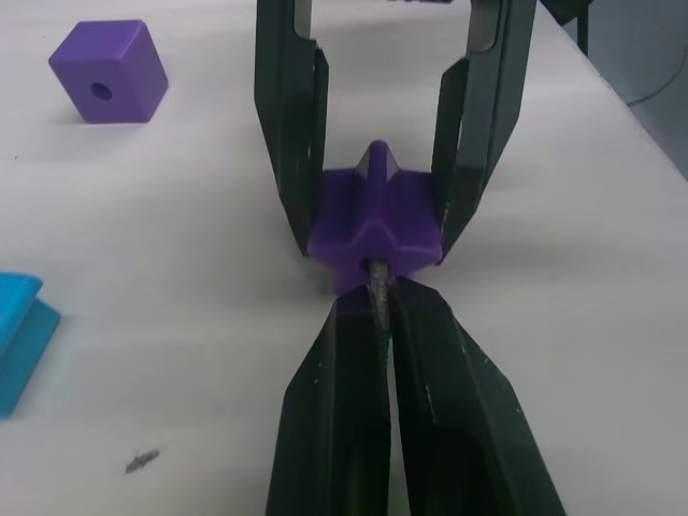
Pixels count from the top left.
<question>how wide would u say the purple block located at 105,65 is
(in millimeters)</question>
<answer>Looks like 39 mm.</answer>
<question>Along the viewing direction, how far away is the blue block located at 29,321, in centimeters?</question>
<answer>It's 9.8 cm away.</answer>
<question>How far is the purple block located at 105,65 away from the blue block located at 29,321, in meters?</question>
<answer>I'd say 0.095 m.</answer>
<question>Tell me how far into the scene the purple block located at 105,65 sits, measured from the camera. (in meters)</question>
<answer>About 0.145 m from the camera.</answer>
